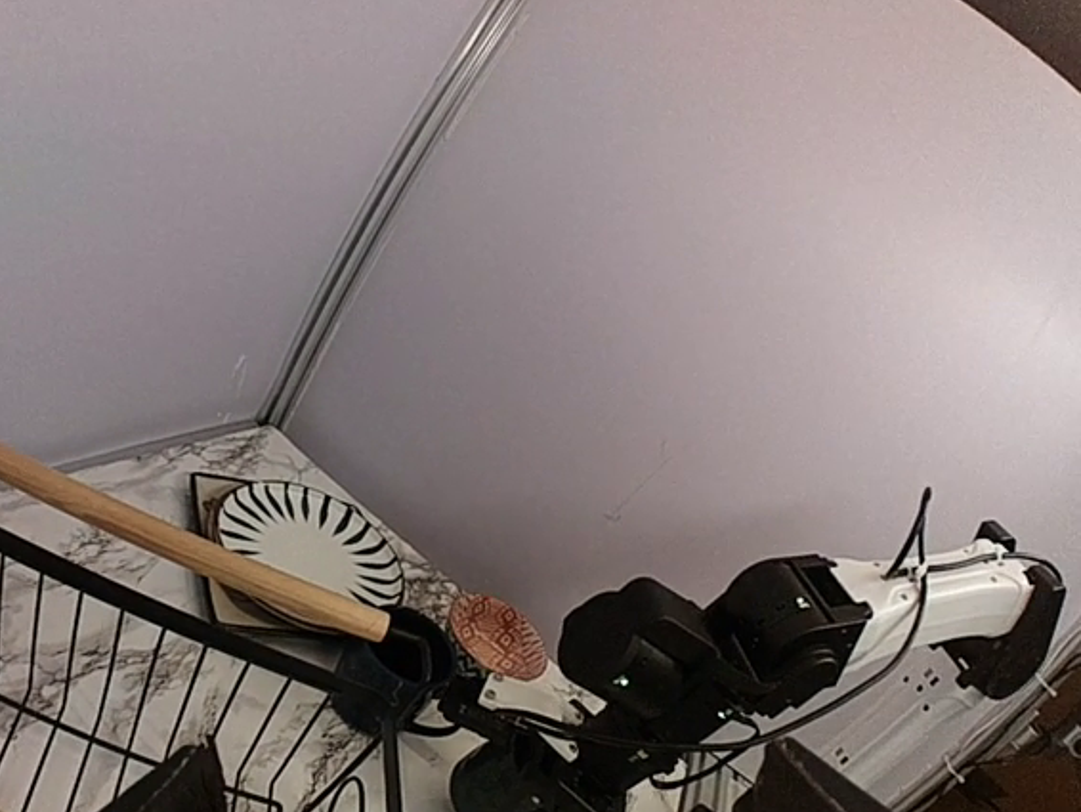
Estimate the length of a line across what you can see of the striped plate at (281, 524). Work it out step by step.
Real span ≈ 20.0 cm
Opposite edges: (224, 499), (401, 571)
Apparent span = √((401 − 224)² + (571 − 499)²) = 191 px
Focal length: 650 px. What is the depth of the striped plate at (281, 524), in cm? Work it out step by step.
Depth = focal length × real span ÷ apparent span = 650 × 20.0 ÷ 191 = 68.1 cm
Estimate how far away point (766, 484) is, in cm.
65.6
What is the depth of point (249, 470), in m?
0.735
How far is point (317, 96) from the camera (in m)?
0.556
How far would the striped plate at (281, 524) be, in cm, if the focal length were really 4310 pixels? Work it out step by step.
Depth = focal length × real span ÷ apparent span = 4310 × 20.0 ÷ 191 = 451.3 cm
